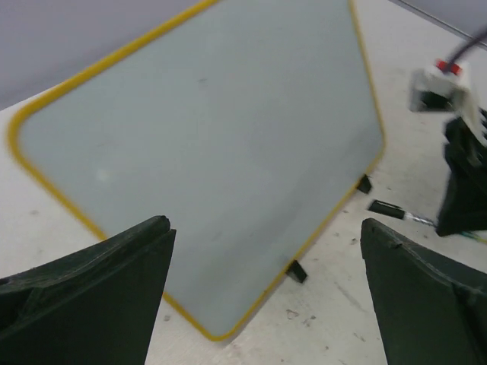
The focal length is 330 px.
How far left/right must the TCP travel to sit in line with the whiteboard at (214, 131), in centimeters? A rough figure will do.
Left: 5 centimeters
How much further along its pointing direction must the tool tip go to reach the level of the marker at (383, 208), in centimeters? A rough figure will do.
18 centimeters
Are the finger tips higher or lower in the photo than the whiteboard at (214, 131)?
Lower
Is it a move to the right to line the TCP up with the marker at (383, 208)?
Yes
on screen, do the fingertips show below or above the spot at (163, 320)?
Above
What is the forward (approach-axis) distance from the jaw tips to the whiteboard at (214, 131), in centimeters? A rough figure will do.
13 centimeters
